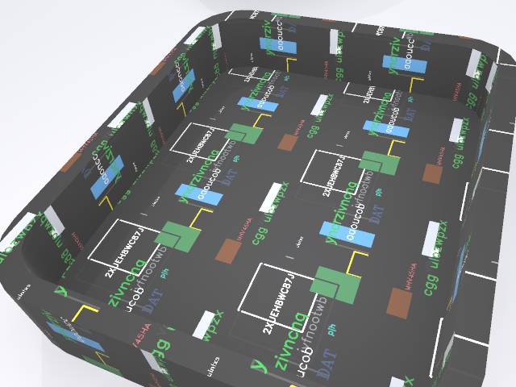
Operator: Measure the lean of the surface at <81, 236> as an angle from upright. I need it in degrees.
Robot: 0
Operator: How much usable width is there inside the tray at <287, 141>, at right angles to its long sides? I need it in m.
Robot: 0.121
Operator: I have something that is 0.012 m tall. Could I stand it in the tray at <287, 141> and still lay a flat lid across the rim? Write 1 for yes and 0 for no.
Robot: 1
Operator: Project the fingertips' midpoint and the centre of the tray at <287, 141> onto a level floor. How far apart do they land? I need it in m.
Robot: 0.081
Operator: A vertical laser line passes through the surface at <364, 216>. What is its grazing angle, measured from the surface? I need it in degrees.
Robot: 90
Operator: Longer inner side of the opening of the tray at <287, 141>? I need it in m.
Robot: 0.146
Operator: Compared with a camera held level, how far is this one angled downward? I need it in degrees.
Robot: 48
